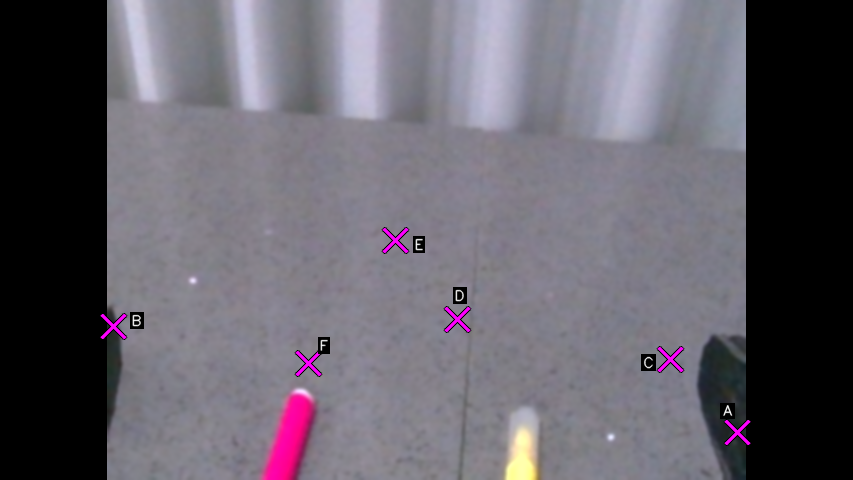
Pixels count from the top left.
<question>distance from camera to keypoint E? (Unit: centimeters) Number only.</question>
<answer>54.1</answer>
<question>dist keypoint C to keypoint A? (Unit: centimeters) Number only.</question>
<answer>37.7</answer>
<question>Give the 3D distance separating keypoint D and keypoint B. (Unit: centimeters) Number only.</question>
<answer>38.4</answer>
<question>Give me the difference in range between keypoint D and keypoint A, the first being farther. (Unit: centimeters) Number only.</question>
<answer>37.5</answer>
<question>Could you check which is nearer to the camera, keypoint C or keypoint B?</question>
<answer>keypoint B</answer>
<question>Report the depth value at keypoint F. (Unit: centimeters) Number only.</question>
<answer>43.1</answer>
